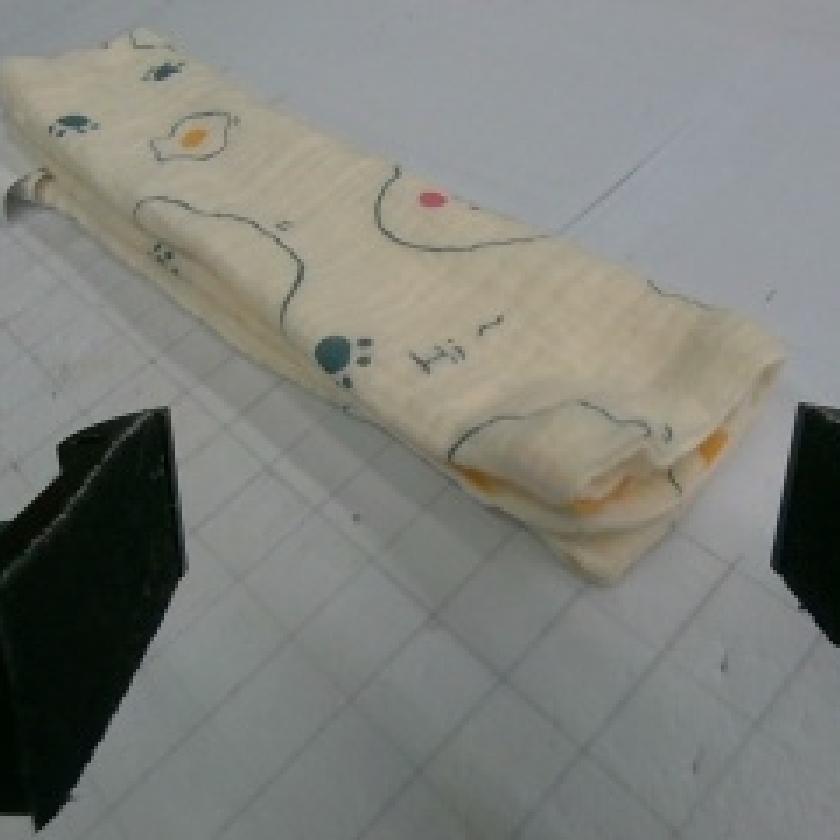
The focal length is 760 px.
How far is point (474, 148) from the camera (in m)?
0.255
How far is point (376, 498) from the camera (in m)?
0.178
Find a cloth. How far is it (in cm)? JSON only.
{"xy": [565, 383], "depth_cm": 16.3}
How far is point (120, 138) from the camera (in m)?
0.254
